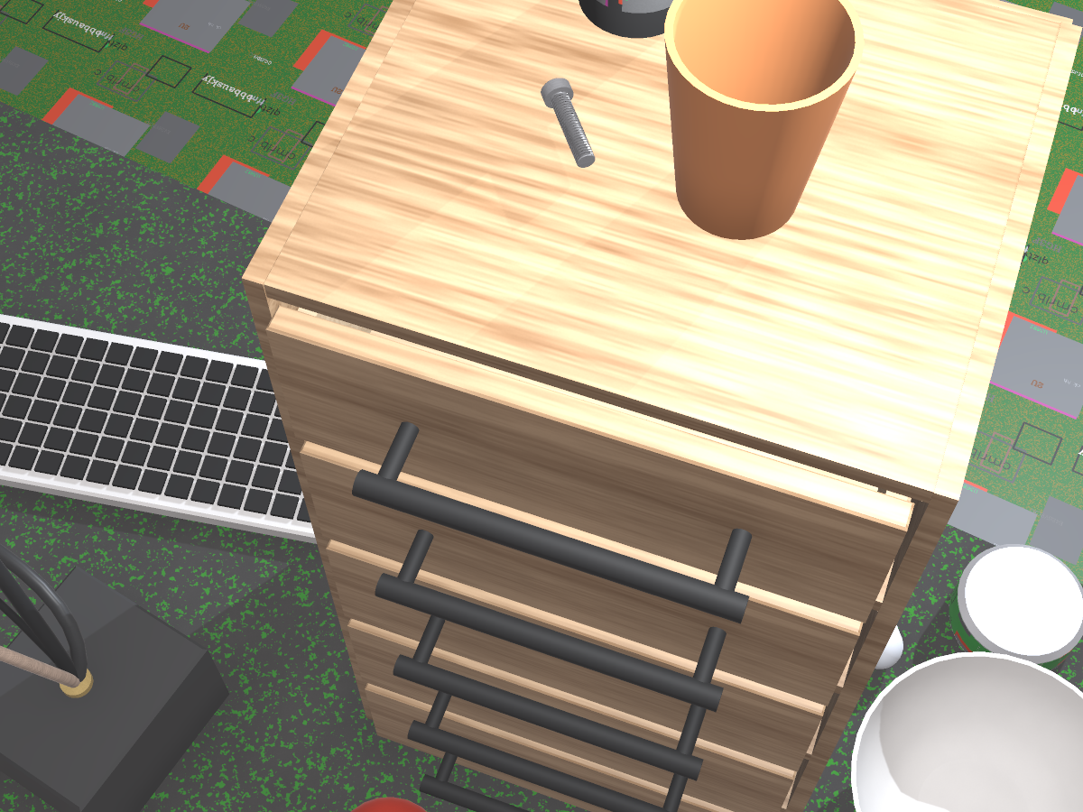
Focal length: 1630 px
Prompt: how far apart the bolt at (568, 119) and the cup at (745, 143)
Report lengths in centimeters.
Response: 10.2

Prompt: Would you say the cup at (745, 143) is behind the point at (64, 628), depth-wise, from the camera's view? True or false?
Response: False

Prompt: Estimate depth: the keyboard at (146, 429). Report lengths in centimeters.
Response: 115.2

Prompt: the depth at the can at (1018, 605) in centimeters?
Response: 106.5

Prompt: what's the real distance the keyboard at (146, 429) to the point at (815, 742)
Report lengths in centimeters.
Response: 54.7

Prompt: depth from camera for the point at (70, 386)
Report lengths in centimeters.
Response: 116.9

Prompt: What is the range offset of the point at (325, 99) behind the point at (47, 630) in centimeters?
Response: 133.9

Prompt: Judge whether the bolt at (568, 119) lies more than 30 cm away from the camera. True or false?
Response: True

